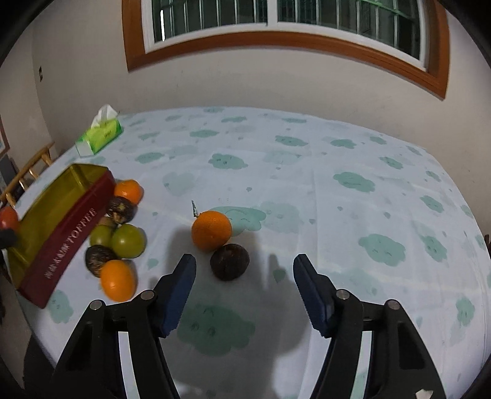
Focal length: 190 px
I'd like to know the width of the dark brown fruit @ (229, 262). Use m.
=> 0.034 m
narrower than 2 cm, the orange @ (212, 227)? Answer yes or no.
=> no
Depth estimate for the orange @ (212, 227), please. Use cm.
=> 16.4 cm
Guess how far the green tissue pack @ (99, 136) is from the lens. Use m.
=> 0.379 m
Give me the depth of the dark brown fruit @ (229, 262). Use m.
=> 0.151 m
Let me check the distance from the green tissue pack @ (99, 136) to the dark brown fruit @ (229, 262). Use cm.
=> 51.0 cm
